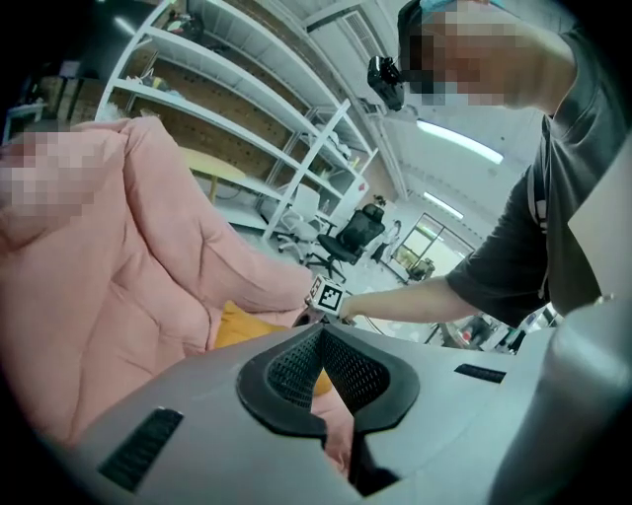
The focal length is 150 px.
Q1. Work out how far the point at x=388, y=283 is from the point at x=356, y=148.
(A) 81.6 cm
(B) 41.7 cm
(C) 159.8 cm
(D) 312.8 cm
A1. (D)

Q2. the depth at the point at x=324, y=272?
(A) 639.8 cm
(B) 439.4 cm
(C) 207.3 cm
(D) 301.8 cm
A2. (C)

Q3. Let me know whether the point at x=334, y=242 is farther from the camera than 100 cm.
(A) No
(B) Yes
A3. (B)

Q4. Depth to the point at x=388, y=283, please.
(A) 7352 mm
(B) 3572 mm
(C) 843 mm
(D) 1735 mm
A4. (B)

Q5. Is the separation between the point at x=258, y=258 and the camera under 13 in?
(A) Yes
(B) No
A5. (B)

